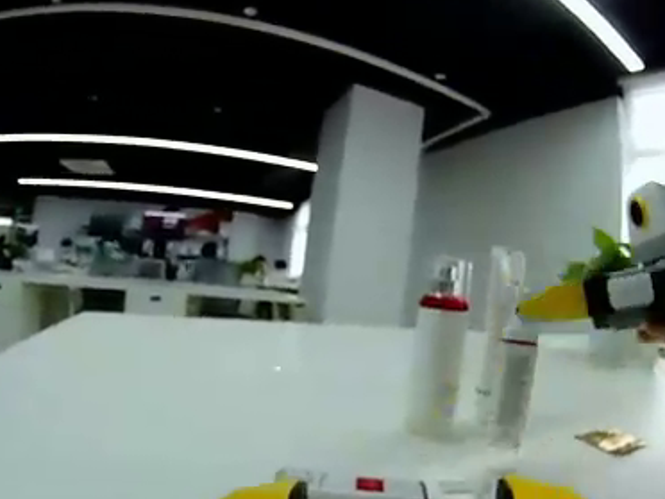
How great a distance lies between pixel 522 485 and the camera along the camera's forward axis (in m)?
0.080

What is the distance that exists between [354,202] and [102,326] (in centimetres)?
251.8

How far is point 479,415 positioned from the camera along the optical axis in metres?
0.356

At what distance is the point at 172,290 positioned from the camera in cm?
228.4

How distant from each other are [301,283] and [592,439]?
10.550 feet

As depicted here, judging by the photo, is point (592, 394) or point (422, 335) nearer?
point (422, 335)

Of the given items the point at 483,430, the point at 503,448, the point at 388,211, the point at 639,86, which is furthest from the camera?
the point at 388,211

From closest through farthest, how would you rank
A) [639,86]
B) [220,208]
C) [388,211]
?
[639,86]
[388,211]
[220,208]

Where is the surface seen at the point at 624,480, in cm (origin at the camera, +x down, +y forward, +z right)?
(17.8, 19.1, 22.9)

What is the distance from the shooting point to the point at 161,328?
0.776 m

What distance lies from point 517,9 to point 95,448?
2.863 metres

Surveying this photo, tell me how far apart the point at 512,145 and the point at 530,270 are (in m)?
1.195

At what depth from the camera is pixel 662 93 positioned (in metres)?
1.744

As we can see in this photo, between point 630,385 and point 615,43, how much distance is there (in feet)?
7.149

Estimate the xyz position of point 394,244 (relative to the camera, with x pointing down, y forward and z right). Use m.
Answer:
(-0.047, 3.159, 0.515)

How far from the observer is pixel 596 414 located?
367 millimetres

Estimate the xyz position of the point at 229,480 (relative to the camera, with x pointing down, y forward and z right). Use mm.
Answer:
(147, 211, -74)

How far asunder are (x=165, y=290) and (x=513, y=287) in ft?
7.491

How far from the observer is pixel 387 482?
0.175 meters

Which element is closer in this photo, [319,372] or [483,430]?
[483,430]

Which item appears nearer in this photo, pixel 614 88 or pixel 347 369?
pixel 347 369

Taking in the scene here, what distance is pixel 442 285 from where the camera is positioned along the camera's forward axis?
32.8 centimetres

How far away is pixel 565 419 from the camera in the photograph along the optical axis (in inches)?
14.00
